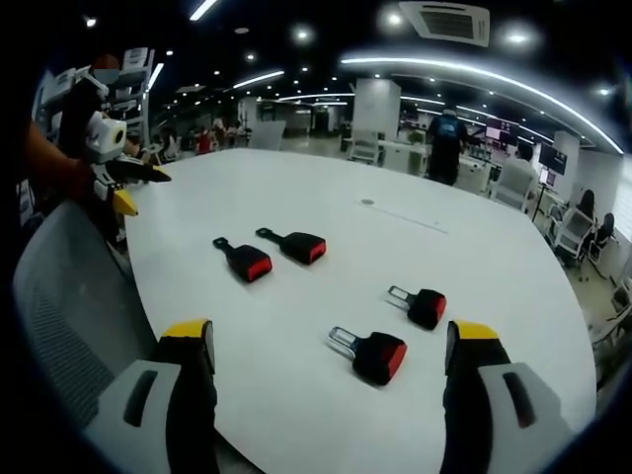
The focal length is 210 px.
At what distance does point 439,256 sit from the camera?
15.03 inches

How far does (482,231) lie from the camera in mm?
496

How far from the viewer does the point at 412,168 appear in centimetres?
273.9

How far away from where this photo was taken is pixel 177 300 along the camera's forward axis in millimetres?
249

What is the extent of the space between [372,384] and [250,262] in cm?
23.6

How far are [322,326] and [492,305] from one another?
0.952 feet

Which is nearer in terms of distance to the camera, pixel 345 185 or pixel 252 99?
pixel 345 185

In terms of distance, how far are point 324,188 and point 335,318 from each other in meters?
0.55

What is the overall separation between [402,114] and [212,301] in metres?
5.96

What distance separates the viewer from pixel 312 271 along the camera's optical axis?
1.108 feet

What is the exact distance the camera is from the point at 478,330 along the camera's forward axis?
56 millimetres

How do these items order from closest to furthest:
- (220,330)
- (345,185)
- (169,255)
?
(220,330), (169,255), (345,185)

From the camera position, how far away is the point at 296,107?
5.42m

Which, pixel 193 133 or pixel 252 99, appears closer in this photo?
pixel 193 133

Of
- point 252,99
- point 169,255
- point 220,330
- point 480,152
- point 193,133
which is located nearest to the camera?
point 220,330

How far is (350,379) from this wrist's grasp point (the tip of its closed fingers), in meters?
0.11

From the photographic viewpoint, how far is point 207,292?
0.27 meters

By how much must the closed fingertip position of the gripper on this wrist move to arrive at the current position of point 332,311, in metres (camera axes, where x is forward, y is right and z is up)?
(0.139, 0.009, -0.042)

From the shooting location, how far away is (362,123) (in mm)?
4562

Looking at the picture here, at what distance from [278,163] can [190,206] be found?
686 millimetres

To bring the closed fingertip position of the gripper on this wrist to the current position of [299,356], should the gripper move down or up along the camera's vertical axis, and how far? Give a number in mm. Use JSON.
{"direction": "down", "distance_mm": 76}

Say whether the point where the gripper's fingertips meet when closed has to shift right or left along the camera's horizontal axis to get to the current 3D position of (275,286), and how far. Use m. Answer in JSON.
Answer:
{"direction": "left", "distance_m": 0.074}

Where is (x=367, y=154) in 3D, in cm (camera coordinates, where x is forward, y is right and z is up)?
(295.8, 69.1, 119.4)

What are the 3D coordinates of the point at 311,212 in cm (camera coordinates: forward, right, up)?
(54.0, -2.7, 5.3)

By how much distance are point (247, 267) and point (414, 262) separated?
29.2cm

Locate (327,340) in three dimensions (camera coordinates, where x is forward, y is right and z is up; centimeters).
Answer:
(22.4, 0.6, -12.6)

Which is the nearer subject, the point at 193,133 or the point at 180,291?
the point at 180,291
